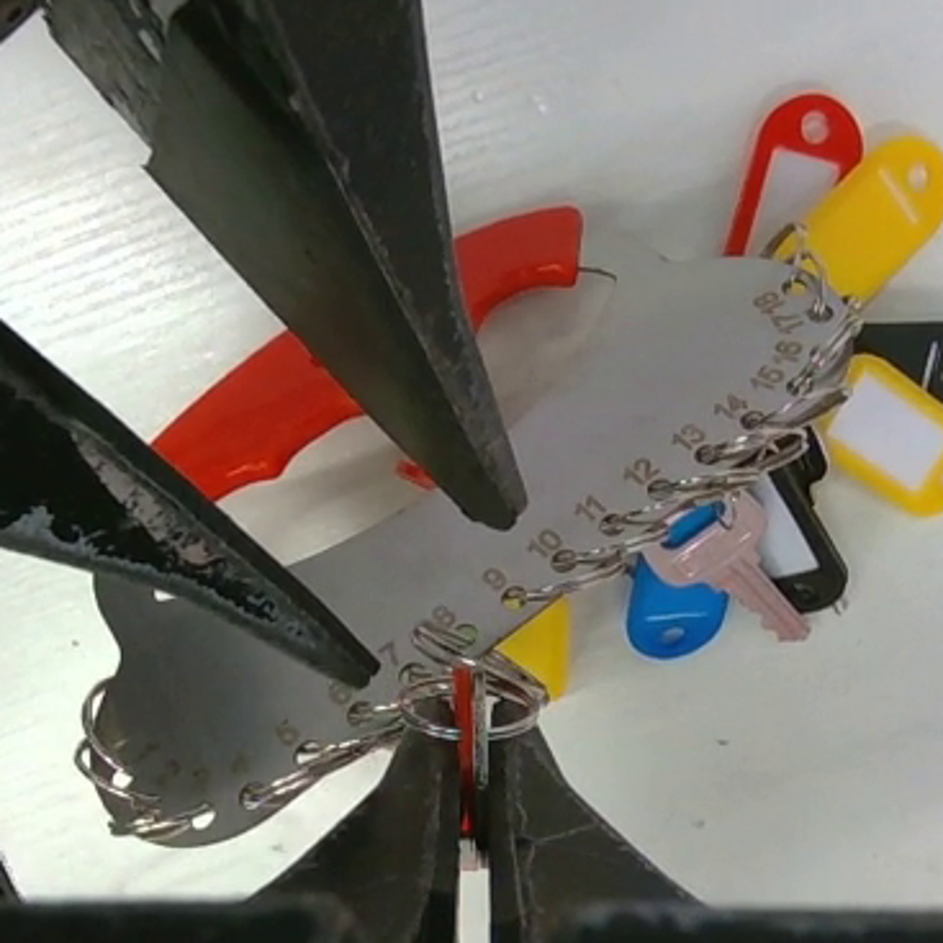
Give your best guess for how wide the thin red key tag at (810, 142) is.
1.6 cm
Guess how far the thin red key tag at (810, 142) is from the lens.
20.0 cm
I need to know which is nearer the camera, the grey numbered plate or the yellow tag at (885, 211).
the grey numbered plate
